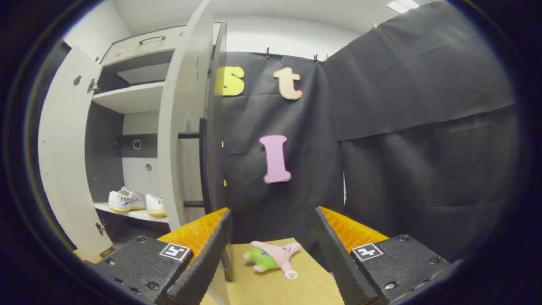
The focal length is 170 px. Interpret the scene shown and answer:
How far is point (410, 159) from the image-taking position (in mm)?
561

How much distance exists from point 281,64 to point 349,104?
0.570m

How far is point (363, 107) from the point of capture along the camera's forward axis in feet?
2.567

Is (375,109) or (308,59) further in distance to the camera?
(308,59)

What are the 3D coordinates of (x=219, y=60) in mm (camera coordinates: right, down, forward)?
(-156, -310, 407)

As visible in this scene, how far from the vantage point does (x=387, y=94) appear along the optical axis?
0.628m

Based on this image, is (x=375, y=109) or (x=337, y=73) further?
(x=337, y=73)

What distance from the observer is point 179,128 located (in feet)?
0.605

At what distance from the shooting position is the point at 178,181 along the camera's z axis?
171mm

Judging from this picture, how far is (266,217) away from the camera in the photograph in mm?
917

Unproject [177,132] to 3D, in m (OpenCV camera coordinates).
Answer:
(-0.112, -0.026, 0.174)

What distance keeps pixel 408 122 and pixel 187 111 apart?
82.7 centimetres

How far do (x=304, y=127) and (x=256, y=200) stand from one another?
1.882 ft

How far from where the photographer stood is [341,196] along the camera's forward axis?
100.1 centimetres

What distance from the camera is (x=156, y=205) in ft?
1.180

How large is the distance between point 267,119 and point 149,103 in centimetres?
65.3

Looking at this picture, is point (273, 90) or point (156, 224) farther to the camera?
point (273, 90)

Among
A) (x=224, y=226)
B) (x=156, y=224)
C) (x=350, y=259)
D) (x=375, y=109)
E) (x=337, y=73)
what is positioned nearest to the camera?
(x=350, y=259)

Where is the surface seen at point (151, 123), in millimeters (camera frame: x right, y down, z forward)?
(-543, -142, 598)

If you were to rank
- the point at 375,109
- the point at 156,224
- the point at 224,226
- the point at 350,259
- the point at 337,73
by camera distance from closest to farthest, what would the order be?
the point at 350,259, the point at 224,226, the point at 156,224, the point at 375,109, the point at 337,73

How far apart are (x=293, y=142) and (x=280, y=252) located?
673 mm

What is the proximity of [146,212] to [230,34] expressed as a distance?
4.741ft

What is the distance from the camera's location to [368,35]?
0.605 m
